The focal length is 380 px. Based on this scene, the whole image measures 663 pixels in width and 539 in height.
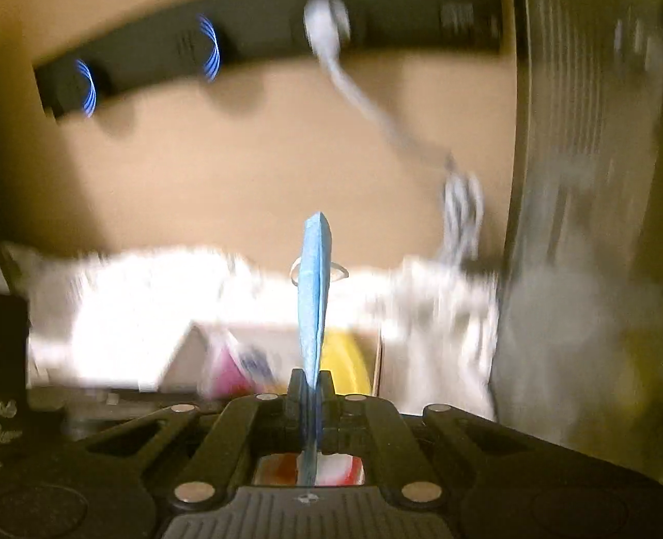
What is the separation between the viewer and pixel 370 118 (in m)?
0.350

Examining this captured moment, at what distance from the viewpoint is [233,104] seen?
35.8 cm

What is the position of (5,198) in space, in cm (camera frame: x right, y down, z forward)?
(-52.8, -12.5, 45.2)

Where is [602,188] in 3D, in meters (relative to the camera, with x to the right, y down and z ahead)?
(0.181, -0.056, 0.205)

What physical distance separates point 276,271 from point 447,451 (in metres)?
0.385

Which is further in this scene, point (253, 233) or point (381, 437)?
point (253, 233)

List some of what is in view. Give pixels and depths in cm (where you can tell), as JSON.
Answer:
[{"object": "black socket strip", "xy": [251, 52], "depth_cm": 31.1}, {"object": "box", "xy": [183, 347], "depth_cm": 34.6}, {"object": "blue face mask", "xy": [314, 295]}, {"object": "tissue pack", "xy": [232, 368]}]

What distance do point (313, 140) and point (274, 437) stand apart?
0.330 meters

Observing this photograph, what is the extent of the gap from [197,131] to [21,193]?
341 millimetres

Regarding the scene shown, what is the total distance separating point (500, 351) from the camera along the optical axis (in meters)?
0.320

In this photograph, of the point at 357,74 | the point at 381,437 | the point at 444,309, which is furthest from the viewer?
the point at 444,309

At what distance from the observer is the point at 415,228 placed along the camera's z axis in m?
0.407

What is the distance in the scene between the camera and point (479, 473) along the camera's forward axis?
0.057 m

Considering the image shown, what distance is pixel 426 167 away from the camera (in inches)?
14.55

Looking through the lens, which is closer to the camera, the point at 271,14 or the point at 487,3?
the point at 487,3

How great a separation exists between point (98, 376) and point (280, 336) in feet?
0.830

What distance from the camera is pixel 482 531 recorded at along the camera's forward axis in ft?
0.144

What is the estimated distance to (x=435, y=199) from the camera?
38.6 cm
